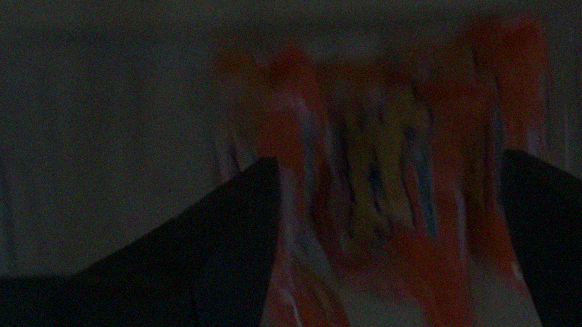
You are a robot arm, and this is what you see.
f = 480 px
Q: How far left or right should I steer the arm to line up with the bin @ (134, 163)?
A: 5.0 in left.
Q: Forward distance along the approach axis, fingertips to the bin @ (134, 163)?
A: About 5.7 in.
